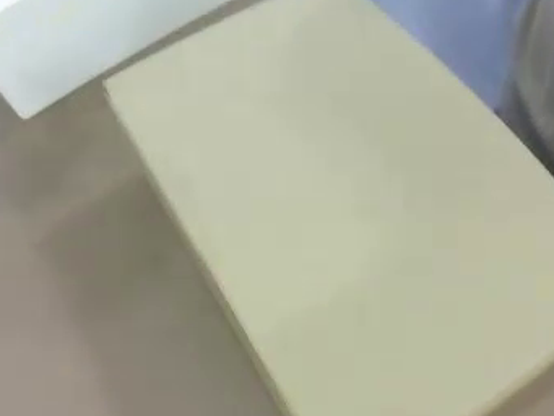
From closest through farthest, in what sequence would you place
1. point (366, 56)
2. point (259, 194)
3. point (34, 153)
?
1. point (259, 194)
2. point (366, 56)
3. point (34, 153)

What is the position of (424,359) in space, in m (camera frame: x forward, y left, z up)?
(0.304, -0.081, -0.079)

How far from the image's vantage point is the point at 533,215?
342mm

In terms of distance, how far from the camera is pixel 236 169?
0.378 metres

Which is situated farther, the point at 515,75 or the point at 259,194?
the point at 515,75

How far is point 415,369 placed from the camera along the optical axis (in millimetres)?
302

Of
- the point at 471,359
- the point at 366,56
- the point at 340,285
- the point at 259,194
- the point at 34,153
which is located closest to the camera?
the point at 471,359

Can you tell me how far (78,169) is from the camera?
1.799ft

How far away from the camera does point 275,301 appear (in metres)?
0.330

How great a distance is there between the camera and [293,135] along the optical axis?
0.388 meters

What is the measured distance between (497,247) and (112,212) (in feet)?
1.097

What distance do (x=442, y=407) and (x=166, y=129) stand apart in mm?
252

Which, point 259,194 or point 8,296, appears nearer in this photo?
point 259,194

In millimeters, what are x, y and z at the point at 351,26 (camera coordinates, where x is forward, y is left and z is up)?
(436, -59, 138)

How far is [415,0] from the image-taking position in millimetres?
2087

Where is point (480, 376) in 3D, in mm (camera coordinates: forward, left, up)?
(295, -110, -87)

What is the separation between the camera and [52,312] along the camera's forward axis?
47.0 centimetres

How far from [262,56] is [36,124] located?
0.292 m

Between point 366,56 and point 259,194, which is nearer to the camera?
point 259,194

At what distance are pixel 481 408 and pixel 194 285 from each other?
25.7cm

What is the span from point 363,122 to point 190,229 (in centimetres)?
13.4

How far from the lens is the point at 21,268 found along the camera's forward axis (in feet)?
1.627

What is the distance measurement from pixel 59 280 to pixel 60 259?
0.021m
